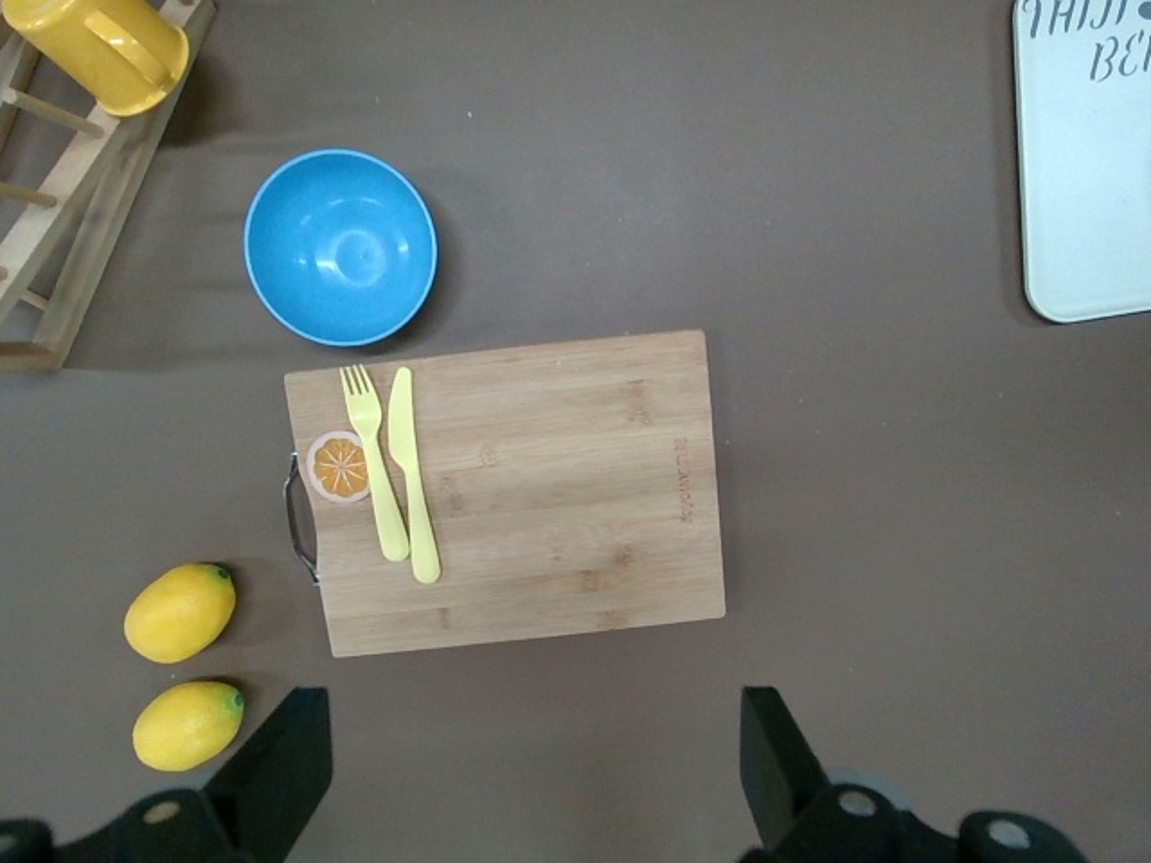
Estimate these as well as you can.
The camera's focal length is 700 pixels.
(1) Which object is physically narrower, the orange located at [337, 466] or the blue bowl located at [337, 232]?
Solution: orange
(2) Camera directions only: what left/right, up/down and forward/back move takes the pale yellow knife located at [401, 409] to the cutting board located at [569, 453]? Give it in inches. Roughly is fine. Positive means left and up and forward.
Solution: (-5, -1, 0)
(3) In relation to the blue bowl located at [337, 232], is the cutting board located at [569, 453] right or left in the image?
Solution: right
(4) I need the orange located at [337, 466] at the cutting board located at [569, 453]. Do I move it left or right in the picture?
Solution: right
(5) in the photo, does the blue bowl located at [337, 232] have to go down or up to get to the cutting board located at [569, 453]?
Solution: down
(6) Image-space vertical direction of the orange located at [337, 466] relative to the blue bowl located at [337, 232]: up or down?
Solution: down
